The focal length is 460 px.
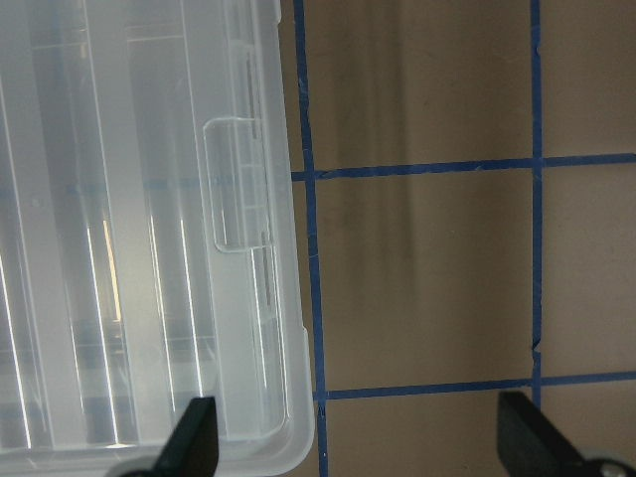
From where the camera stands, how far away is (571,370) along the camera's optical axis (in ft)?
1.671

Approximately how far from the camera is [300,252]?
0.487 meters

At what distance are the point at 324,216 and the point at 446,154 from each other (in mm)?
142

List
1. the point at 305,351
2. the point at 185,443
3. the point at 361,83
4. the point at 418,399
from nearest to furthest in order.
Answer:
1. the point at 185,443
2. the point at 305,351
3. the point at 361,83
4. the point at 418,399

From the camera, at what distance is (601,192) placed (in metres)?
0.486

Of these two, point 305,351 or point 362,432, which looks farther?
point 362,432

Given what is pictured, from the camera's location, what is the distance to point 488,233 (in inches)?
19.27

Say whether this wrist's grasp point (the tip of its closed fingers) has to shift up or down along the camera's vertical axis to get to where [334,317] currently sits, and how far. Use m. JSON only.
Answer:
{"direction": "down", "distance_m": 0.027}

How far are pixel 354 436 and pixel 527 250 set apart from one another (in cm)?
27.7

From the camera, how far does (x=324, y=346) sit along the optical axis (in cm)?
50.0

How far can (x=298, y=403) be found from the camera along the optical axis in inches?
13.80

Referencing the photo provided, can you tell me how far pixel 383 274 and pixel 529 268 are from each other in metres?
0.157

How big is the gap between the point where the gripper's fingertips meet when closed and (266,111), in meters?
0.208

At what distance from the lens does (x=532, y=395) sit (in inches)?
20.15

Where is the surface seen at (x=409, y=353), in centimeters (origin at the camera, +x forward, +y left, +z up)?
(50.4, -9.8, -12.5)

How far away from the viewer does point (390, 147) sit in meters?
0.477

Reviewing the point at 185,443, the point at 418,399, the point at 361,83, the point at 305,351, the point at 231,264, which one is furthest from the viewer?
the point at 418,399

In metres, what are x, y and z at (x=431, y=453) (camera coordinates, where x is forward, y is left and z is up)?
(0.518, -0.125, -0.241)

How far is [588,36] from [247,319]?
0.438m

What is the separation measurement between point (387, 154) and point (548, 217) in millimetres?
184

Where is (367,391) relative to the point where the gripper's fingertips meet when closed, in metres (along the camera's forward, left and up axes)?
(0.348, -0.040, -0.110)

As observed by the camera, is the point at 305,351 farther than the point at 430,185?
No

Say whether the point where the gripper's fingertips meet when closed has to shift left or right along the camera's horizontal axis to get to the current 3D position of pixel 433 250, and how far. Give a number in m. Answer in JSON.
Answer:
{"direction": "right", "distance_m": 0.109}

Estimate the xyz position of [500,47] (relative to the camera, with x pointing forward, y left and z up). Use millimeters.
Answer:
(467, -182, 194)

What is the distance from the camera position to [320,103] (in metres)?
0.470

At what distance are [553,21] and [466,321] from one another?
321 mm

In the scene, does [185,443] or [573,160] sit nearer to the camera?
[185,443]
